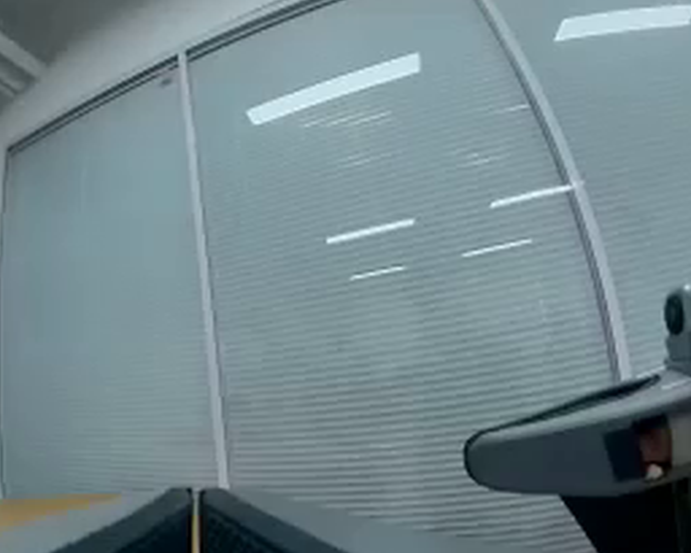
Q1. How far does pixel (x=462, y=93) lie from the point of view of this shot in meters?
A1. 1.31

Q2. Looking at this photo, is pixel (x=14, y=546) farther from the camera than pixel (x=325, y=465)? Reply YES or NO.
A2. NO

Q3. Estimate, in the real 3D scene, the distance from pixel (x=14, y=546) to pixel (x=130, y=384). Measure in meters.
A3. 1.39

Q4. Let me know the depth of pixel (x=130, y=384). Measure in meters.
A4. 1.23

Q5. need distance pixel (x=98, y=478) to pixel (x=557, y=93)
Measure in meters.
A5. 2.00

